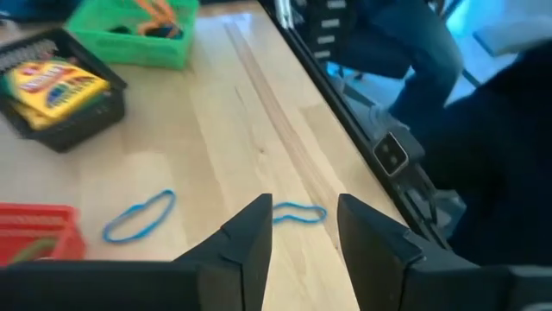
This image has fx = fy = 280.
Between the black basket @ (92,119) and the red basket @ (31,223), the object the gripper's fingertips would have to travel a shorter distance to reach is the red basket.
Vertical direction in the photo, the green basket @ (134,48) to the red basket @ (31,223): down.
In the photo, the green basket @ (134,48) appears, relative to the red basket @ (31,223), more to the right.
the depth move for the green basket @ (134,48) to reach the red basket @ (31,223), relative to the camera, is closer
